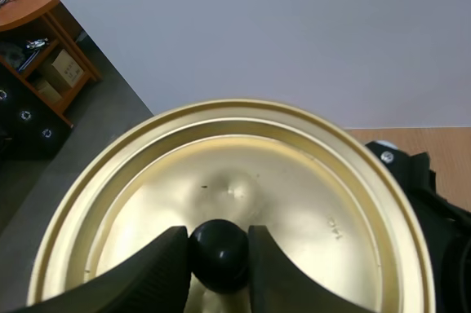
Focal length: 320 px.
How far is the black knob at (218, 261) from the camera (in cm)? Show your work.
True size ~ 2.7 cm
Endpoints: (218, 219), (218, 292)
Apparent size = 292 - 219 = 73 px
Depth = focal length * true size / apparent size = 320 * 2.7 / 73 = 11.8 cm
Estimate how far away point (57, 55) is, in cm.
216.4
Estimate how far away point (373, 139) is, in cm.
49.7
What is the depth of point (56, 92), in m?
2.190
